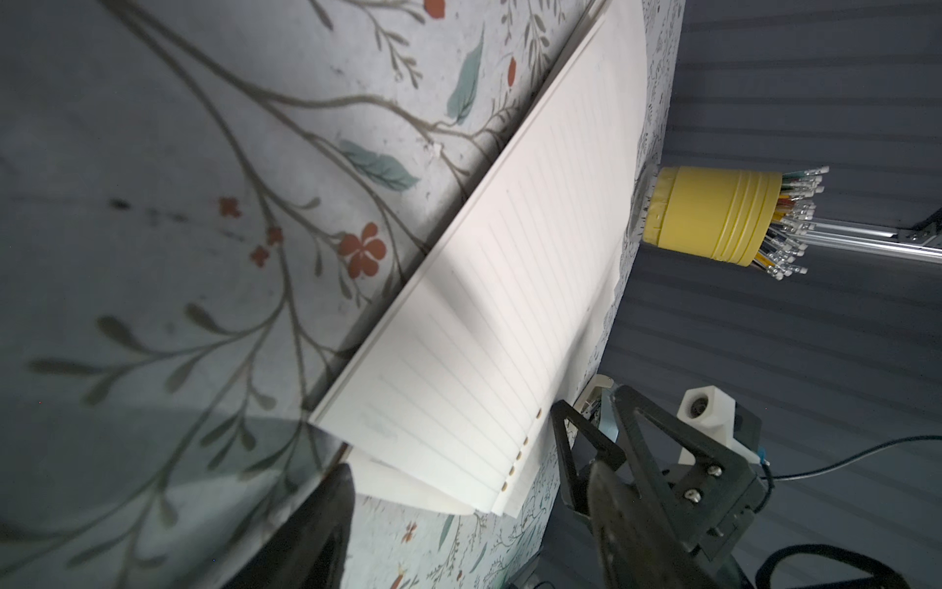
Which way and how far, horizontally and vertically, to line the fingers up with the notebook? (in cm)
Right by 3.1 cm and up by 4.1 cm.
How far past the fingertips, in the pointing direction, is the notebook? (in cm)
9.1 cm.
